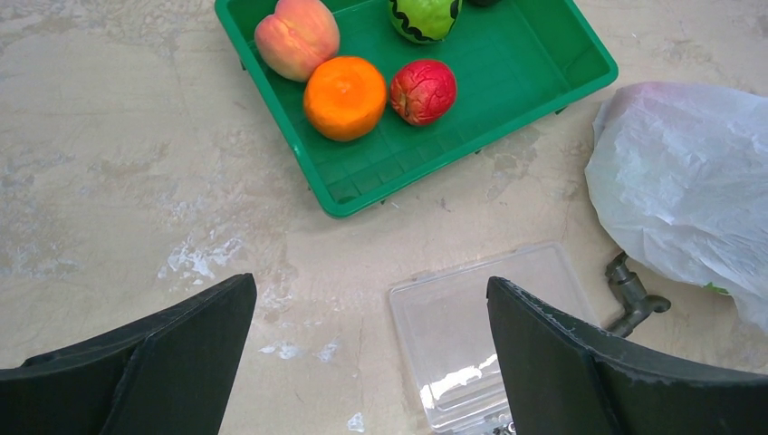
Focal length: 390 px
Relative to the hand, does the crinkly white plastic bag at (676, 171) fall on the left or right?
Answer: right
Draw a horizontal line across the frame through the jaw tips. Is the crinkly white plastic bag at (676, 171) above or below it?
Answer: above
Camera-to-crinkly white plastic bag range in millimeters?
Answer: 363
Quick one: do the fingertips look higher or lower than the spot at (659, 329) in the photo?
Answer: higher
